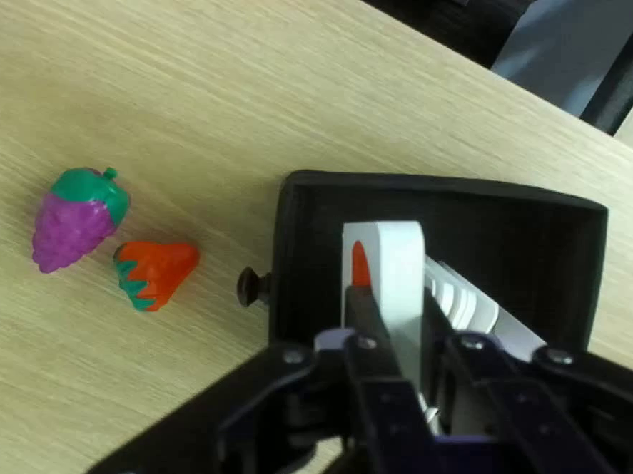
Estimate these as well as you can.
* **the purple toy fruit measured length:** 6.5 cm
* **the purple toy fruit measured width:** 4.1 cm
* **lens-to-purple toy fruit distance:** 29.3 cm
